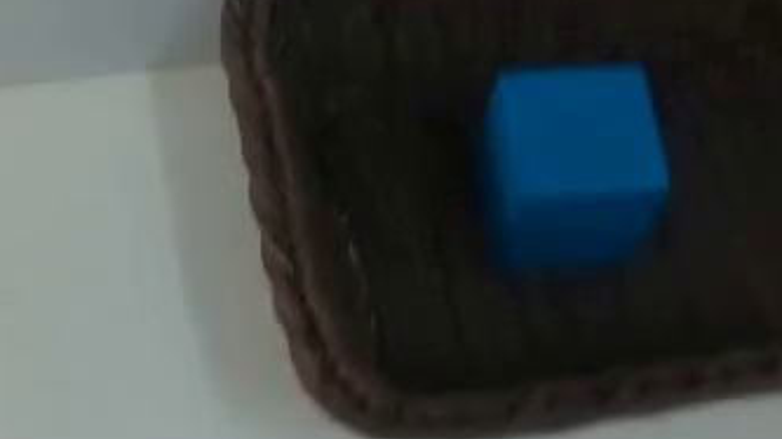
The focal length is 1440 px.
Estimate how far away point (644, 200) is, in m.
0.465
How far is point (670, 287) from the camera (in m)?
0.508
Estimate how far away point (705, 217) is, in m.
0.522
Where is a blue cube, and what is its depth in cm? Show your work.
Position in the image: (574, 165)
Opposite edges: (570, 65), (579, 269)
Apparent span = sqrt((579 - 570)**2 + (269 - 65)**2) = 204 px
Actual span ~ 7.1 cm
Depth = focal length * actual span / apparent span = 1440 * 7.1 / 204 = 50.1 cm
